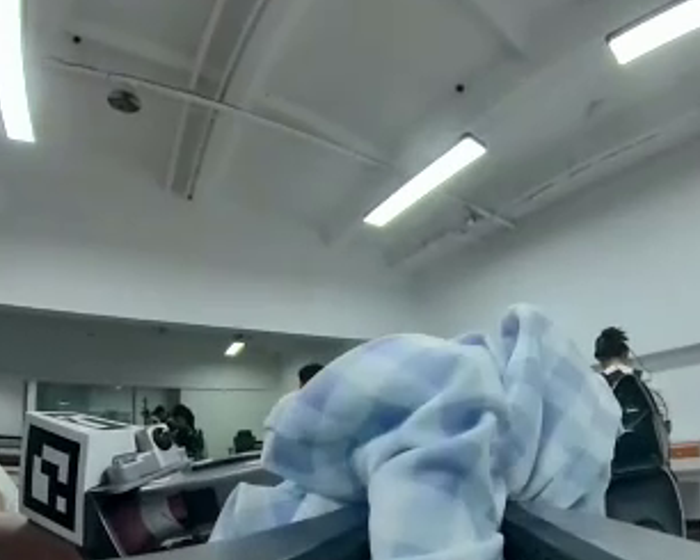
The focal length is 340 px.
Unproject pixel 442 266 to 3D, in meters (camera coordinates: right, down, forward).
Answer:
(1.147, -0.188, 4.254)

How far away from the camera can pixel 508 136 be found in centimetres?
251.0

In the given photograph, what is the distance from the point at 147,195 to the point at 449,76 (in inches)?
111.31

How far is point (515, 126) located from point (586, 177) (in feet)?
2.709

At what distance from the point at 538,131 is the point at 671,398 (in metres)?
2.396

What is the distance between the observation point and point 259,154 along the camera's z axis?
121.30 inches

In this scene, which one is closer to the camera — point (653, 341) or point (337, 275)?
point (653, 341)

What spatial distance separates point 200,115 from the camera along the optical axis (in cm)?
267.6

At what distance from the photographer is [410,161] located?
2.866 metres

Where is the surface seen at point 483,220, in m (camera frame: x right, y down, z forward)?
(1.314, -0.631, 3.298)

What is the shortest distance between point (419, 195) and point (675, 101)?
2.070 m

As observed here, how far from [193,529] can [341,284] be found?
12.726 ft

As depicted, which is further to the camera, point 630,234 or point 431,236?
point 431,236

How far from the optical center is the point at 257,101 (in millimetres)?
2567

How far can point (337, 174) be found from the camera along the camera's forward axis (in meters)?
3.331

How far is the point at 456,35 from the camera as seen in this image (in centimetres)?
195.7

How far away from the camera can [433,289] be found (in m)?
4.376

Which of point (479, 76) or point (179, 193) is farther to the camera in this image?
point (179, 193)

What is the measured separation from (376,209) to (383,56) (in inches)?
43.81

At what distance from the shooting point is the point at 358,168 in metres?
3.234

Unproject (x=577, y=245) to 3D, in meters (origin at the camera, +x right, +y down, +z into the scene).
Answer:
(2.003, -0.369, 2.654)
